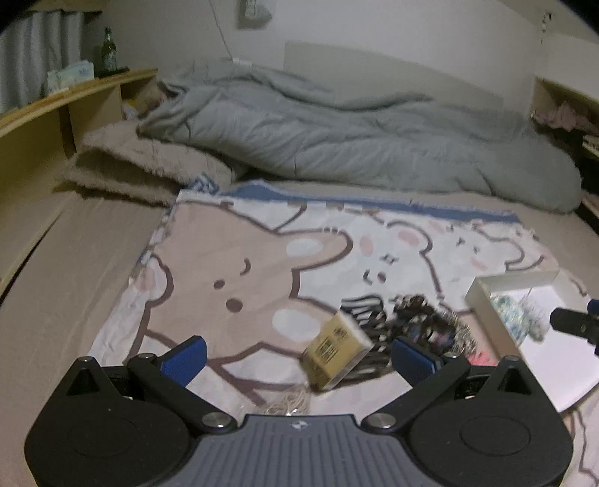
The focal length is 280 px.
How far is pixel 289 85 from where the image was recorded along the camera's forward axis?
822 millimetres

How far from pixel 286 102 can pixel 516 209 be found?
0.879 metres

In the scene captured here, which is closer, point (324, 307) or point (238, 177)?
point (324, 307)

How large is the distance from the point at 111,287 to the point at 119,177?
1.103ft

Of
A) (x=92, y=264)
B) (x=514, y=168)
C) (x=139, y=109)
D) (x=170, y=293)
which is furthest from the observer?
(x=139, y=109)

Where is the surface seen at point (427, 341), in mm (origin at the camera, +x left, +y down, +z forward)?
(-161, 84, 318)

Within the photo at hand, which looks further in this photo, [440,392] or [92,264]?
[92,264]

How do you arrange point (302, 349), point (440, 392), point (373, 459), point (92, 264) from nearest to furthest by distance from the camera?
1. point (373, 459)
2. point (440, 392)
3. point (302, 349)
4. point (92, 264)

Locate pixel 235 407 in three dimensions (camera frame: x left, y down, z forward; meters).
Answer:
(0.071, 0.150, 0.283)

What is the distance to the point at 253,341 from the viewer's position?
0.352 m

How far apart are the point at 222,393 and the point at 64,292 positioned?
347 mm

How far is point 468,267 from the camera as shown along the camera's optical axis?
1.635ft

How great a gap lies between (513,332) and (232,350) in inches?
16.86

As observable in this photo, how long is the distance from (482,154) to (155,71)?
136.7cm

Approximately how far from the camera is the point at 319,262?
0.473 meters

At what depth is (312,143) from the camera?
27.35 inches

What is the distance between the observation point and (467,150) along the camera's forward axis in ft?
2.520

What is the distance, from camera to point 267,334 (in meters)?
0.362

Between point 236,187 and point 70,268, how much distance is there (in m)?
0.398

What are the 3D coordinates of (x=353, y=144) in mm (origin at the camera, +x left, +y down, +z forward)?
(-156, -370, 727)

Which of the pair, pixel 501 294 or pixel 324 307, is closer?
pixel 324 307

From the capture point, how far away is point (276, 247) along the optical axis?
1.620 feet

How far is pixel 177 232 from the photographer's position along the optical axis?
18.40 inches
